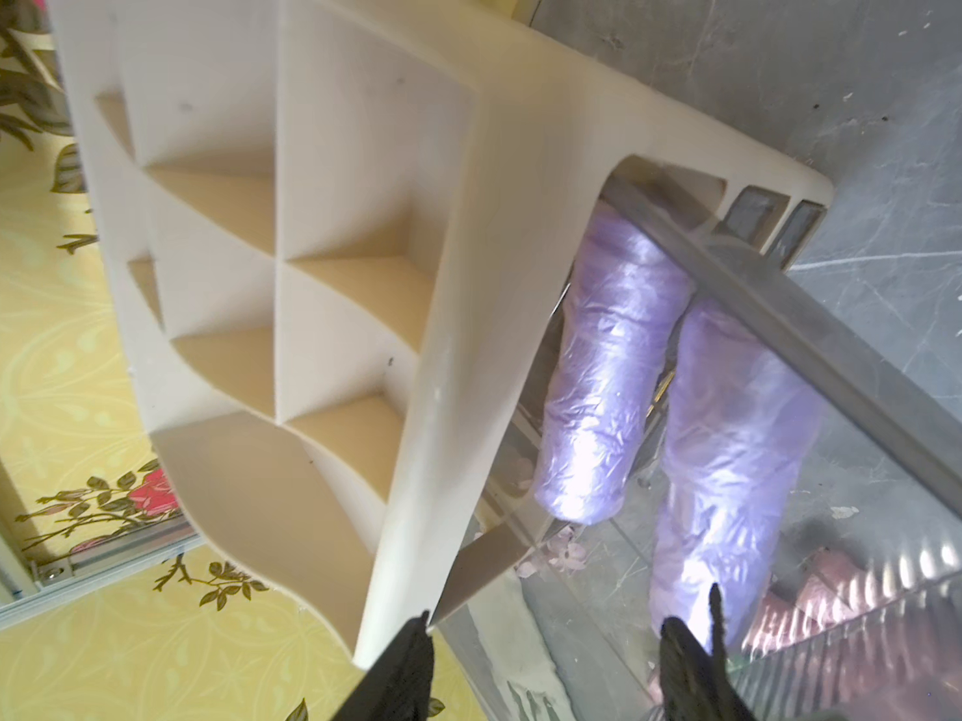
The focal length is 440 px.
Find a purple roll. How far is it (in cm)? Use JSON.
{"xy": [627, 299], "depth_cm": 12.5}
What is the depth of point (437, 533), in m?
0.135
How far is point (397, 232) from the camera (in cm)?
12.7
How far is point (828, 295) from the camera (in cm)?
26.0
